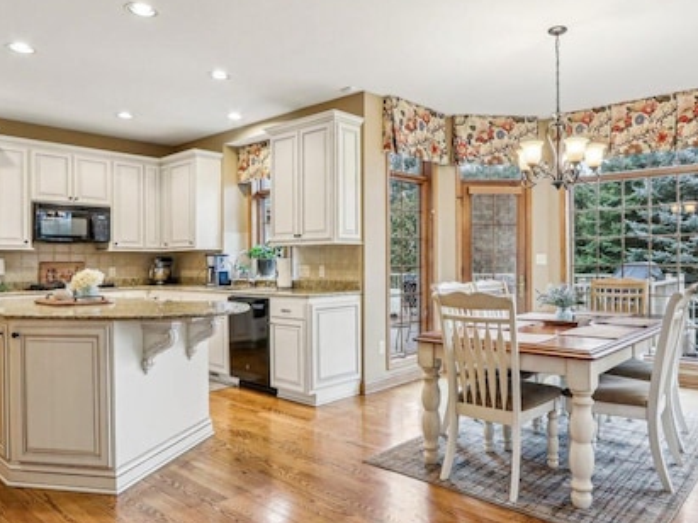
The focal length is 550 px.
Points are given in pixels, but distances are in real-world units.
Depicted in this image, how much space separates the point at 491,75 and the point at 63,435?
3.63 meters

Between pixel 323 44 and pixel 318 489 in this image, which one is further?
pixel 323 44

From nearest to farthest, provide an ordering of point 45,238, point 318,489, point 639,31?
point 318,489, point 639,31, point 45,238

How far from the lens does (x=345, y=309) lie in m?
4.55

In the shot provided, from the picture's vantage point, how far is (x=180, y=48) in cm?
377

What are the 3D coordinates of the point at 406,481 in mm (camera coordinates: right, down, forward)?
(301, 1125, 2815)

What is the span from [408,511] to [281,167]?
3284 mm

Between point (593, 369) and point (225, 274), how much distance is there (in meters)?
4.20

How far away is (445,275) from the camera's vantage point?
5.37 metres

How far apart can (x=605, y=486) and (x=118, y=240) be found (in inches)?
211

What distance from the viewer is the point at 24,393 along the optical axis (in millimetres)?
2939

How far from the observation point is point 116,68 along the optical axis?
419 centimetres

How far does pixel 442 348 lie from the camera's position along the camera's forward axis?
2.99 meters

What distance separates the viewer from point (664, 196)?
4.72 meters

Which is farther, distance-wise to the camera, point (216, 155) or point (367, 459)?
point (216, 155)

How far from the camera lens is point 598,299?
13.6 feet

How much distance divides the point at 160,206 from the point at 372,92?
3.05m

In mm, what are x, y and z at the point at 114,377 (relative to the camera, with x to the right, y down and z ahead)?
(-1128, 565, 2809)

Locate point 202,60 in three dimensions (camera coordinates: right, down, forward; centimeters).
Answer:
(-101, -142, 399)

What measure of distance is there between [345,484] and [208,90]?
336 centimetres

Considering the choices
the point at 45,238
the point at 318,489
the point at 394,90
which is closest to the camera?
the point at 318,489

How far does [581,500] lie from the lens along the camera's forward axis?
2.42 metres

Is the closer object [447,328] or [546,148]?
[447,328]
